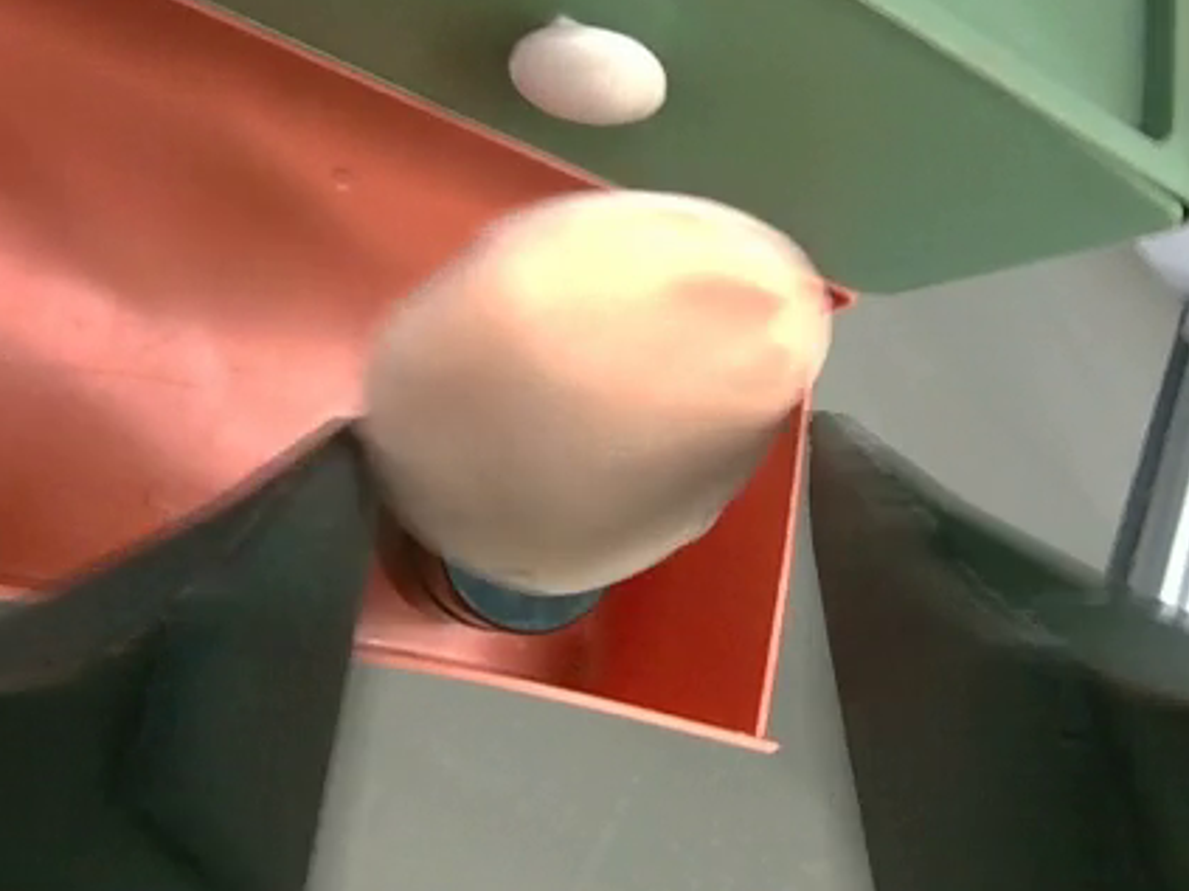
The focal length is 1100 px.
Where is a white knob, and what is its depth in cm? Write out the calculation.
Location: (586, 71)
Edges: (513, 53), (664, 98)
Size in the image = √((664 - 513)² + (98 - 53)²) = 158 px
True size ≈ 2.2 cm
Distance from the camera = focal length × true size / size in the image = 1100 × 2.2 / 158 = 15.3 cm
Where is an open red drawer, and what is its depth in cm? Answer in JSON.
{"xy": [91, 245], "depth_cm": 21.3}
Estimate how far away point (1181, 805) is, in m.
0.05
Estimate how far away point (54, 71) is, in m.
0.21
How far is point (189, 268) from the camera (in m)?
0.22
